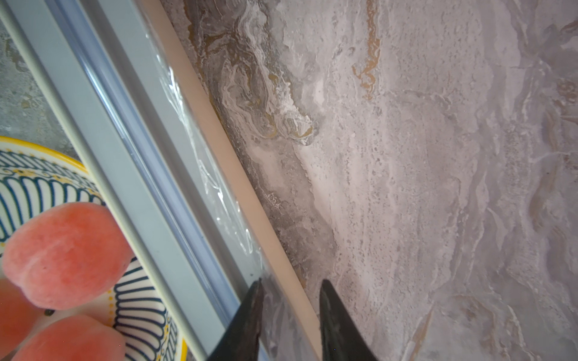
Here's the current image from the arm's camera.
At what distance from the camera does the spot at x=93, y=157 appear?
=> 3.4 in
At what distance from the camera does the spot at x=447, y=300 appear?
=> 6.9 in
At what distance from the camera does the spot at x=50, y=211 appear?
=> 4.1 in
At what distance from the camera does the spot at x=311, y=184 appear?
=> 6.2 in
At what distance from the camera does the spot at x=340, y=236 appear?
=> 6.4 in
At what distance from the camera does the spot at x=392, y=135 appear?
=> 6.4 in
